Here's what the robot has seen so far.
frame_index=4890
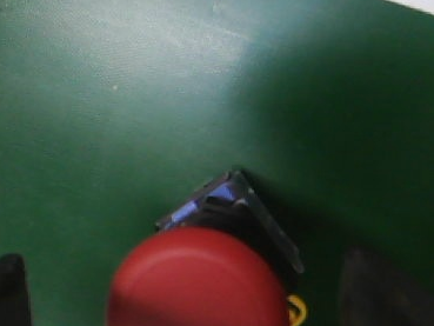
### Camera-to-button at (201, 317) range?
Estimated at 11.9 centimeters.

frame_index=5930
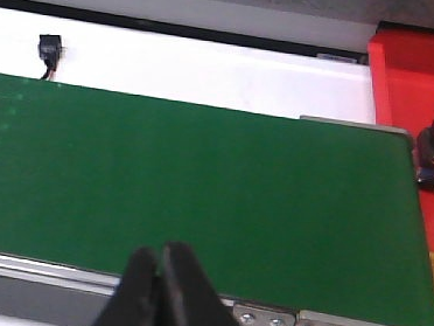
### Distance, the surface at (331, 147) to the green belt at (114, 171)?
Straight line: 14.7 centimeters.

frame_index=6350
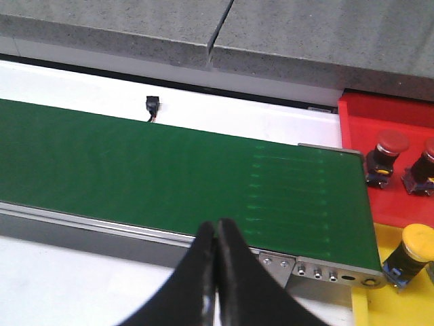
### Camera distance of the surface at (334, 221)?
33.2 centimeters or so.

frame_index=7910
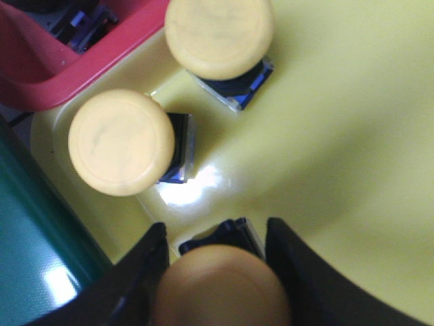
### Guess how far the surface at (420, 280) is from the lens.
It's 17.9 centimeters away.

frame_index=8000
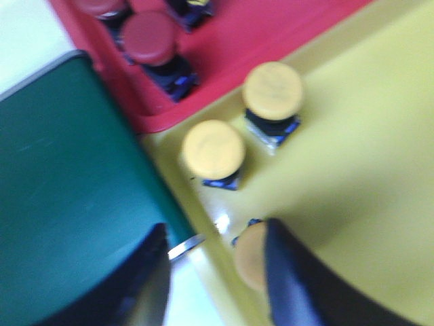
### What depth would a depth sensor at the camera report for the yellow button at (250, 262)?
Estimated at 18.9 centimeters.

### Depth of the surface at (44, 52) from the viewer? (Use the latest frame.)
Estimated at 32.3 centimeters.

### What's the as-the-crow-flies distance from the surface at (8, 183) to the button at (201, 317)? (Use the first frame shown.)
Roughly 10.9 centimeters in a straight line.

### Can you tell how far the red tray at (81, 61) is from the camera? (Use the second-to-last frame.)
Roughly 16.7 centimeters.

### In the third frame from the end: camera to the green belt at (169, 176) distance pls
That's 36.3 centimeters.

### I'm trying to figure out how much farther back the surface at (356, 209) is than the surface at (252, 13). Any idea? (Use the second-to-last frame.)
Estimated 6.8 centimeters.

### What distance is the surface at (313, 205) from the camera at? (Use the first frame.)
About 18.6 centimeters from the camera.

